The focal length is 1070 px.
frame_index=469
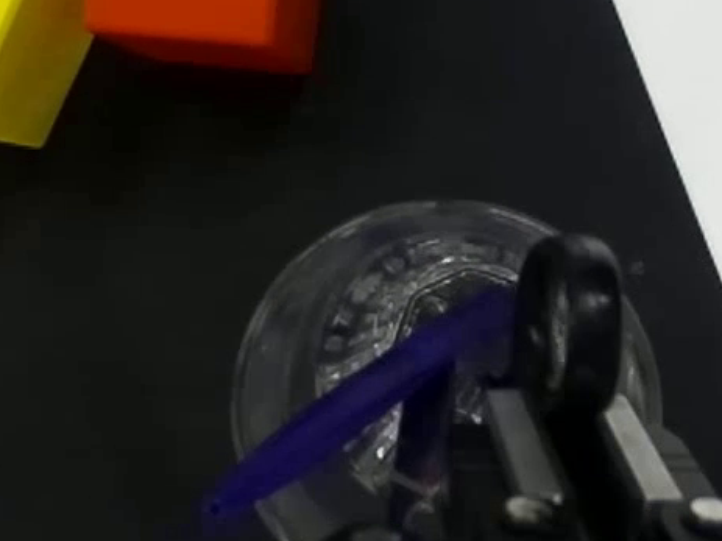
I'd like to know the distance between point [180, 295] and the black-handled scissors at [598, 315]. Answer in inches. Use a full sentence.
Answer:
Taking depth into account, point [180, 295] and the black-handled scissors at [598, 315] are 7.4 inches apart.
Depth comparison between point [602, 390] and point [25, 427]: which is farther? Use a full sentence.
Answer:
When point [602, 390] and point [25, 427] are compared by camera distance, the farther is point [25, 427].
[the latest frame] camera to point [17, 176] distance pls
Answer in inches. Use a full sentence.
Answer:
Relative to the camera, point [17, 176] sits at a depth of 13.1 inches.
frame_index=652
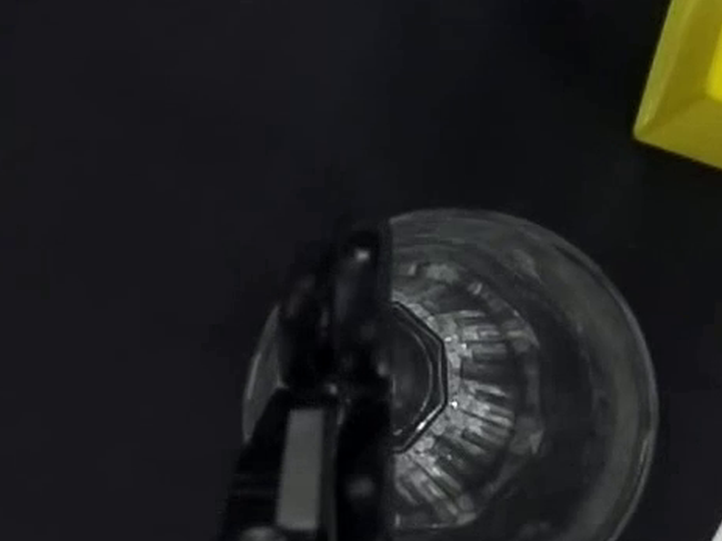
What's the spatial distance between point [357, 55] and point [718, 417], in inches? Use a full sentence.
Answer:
A straight line from point [357, 55] to point [718, 417] would be 6.2 inches long.
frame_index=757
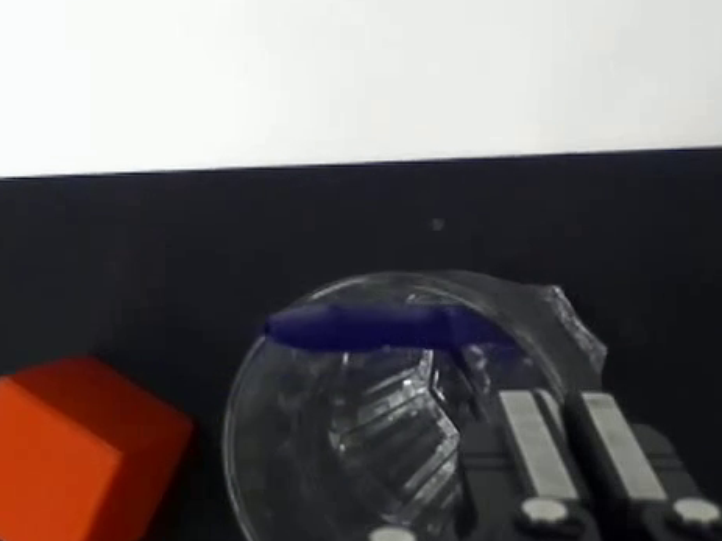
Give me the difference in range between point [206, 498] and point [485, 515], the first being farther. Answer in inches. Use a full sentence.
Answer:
With point [485, 515] set to zero depth, point [206, 498] sits at 9.3 inches.
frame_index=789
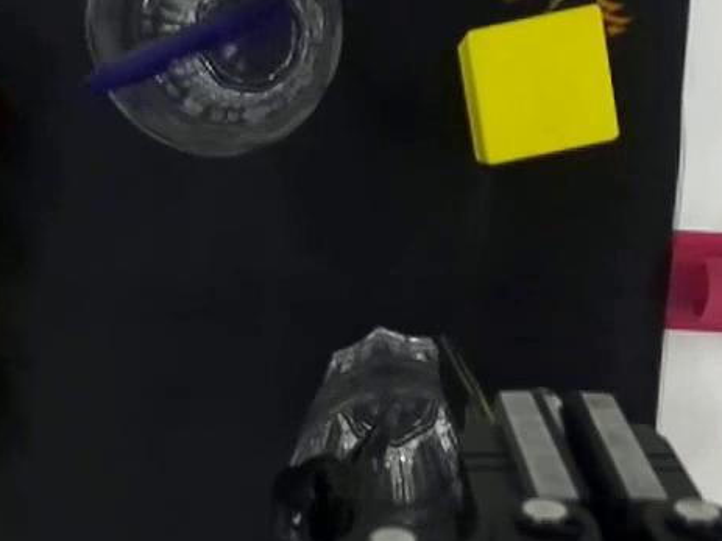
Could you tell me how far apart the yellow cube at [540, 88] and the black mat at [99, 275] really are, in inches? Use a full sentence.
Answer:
The real-world distance between the yellow cube at [540, 88] and the black mat at [99, 275] is approximately 8.0 inches.
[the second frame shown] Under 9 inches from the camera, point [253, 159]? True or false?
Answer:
False.
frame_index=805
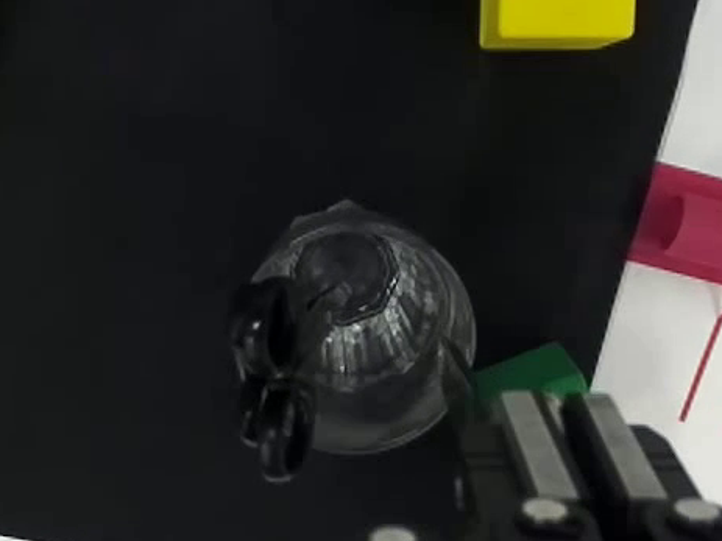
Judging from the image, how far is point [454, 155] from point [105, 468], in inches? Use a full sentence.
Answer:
Measured in 3D, the distance from point [454, 155] to point [105, 468] is 8.2 inches.
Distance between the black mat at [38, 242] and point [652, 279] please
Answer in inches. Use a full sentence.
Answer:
Between the black mat at [38, 242] and point [652, 279], the distance is 10.5 inches.
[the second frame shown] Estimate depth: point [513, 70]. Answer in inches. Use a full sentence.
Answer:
Point [513, 70] appears at a camera distance of 12.9 inches.
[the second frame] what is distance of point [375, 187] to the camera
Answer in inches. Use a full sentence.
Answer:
From where the picture was taken, point [375, 187] is about 12.6 inches away.
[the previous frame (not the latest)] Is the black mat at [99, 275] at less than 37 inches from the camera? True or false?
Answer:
True.
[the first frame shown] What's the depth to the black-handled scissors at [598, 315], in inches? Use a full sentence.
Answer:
The black-handled scissors at [598, 315] sits 6.3 inches from the camera.
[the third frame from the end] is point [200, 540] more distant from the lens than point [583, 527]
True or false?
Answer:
True.
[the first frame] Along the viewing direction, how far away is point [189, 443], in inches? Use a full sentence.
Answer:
Seen from the camera, point [189, 443] lies at a depth of 12.8 inches.
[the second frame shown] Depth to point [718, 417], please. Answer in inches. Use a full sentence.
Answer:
The depth of point [718, 417] is 13.1 inches.
